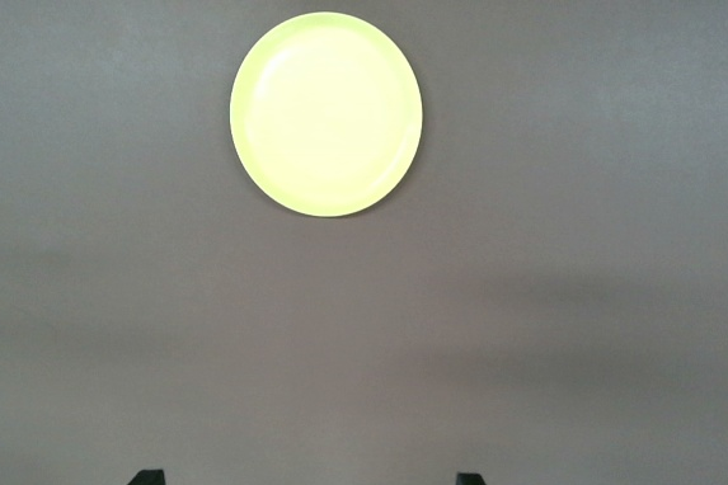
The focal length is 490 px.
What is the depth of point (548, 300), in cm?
53.1
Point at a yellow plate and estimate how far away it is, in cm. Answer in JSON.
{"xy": [327, 100], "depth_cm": 47.9}
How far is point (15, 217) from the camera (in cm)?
53.1
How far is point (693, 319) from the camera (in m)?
0.530
